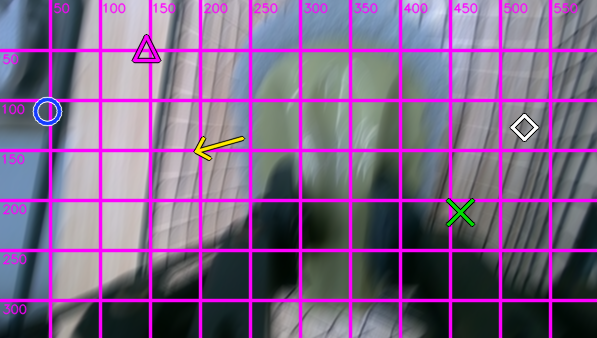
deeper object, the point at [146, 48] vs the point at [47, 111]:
The point at [47, 111].
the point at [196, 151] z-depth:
23 centimetres.
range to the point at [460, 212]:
15 centimetres.
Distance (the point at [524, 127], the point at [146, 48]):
26 centimetres.
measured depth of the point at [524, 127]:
14 centimetres.
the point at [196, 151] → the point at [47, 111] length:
158 centimetres.
